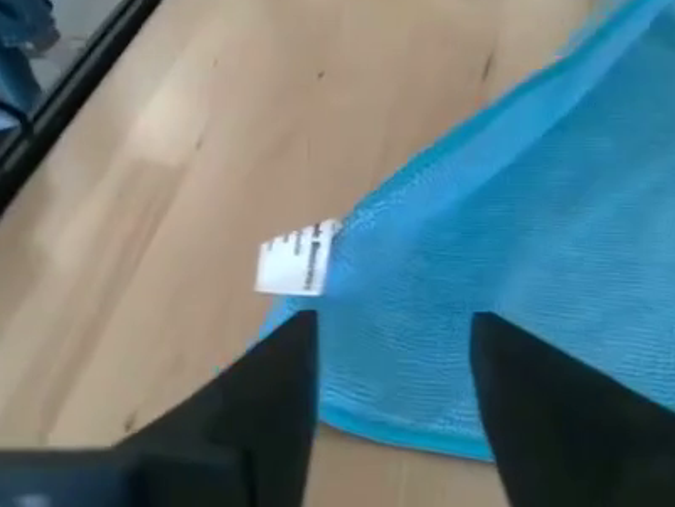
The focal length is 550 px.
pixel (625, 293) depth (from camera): 7.4 in
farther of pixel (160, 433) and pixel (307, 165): Pixel (307, 165)
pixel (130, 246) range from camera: 9.7 in
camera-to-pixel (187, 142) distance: 11.1 in
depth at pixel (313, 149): 10.3 in
